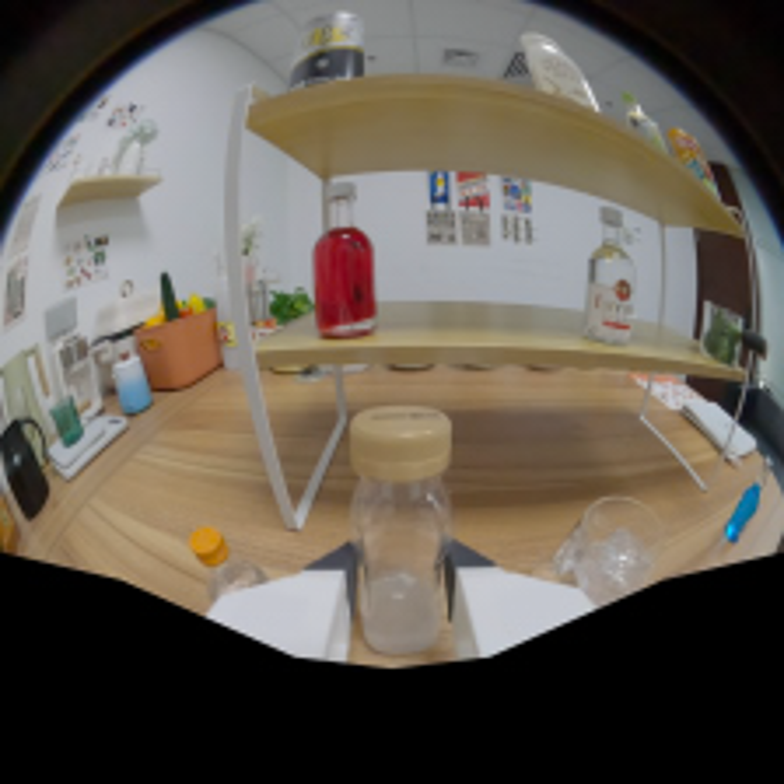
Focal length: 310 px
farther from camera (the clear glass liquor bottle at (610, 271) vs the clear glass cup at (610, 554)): The clear glass liquor bottle
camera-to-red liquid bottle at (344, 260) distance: 16 cm
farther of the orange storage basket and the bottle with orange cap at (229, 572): The orange storage basket
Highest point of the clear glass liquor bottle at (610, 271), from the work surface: 25 cm
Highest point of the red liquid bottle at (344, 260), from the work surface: 25 cm
